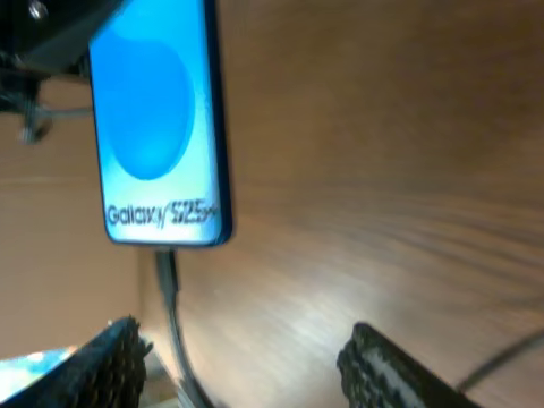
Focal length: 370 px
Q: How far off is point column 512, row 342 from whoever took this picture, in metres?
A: 0.203 m
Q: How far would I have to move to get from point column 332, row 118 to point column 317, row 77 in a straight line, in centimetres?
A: 4.1 cm
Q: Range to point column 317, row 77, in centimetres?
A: 31.9 cm
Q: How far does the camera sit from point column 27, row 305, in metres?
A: 0.780 m
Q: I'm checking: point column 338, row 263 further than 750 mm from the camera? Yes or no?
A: no
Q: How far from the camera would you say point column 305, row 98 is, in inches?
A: 13.1 in
